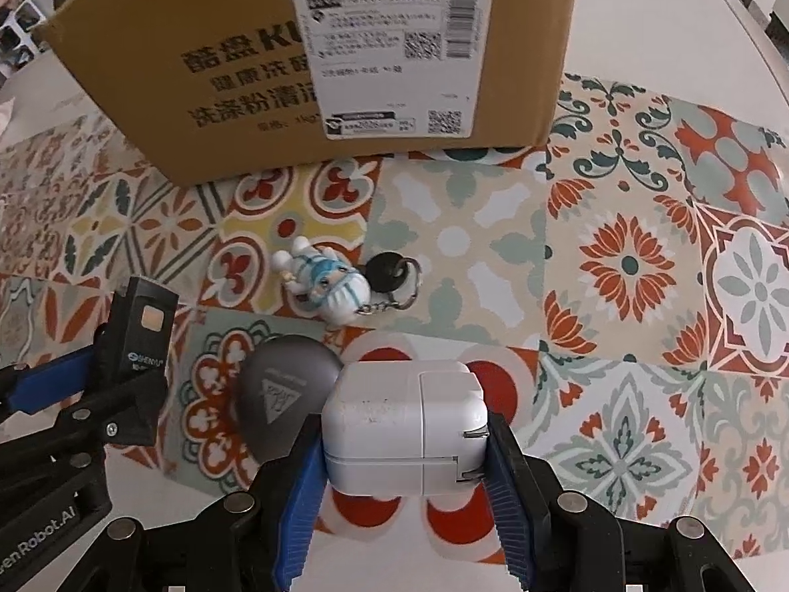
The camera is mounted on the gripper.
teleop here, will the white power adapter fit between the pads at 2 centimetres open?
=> nope
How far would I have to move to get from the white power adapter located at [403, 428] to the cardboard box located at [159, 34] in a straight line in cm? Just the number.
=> 17.9
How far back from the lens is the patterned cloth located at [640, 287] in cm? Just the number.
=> 18.1
